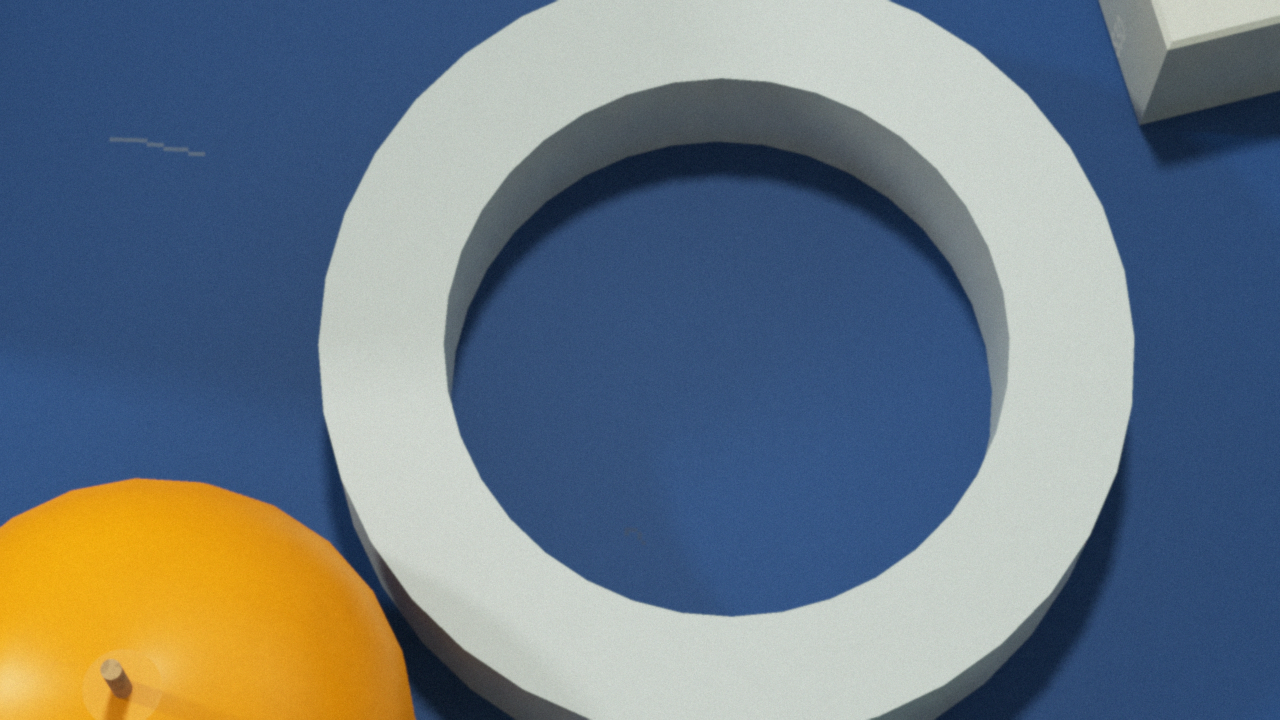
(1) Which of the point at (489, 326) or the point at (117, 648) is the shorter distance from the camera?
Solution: point at (117, 648)
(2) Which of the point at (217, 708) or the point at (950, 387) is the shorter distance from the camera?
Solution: point at (217, 708)
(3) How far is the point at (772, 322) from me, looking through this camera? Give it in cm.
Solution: 51.0
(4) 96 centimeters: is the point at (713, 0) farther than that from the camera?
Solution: no
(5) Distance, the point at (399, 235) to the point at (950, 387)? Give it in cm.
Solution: 8.1
